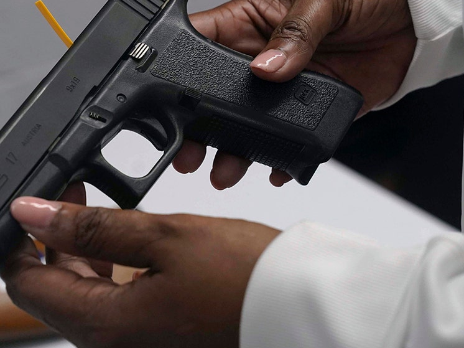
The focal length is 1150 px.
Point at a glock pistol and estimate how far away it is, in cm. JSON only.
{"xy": [144, 101], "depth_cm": 54.6}
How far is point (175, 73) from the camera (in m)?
0.548
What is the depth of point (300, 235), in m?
0.442
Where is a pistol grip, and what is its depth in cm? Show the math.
Location: (249, 99)
Edge pixels: (142, 36), (334, 149)
Size in pixels = √((334 − 142)² + (149 − 36)²) = 223 px
Actual size ≈ 10.8 cm
Depth = focal length × actual size / size in pixels = 1150 × 10.8 / 223 = 55.7 cm
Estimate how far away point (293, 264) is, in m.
0.434
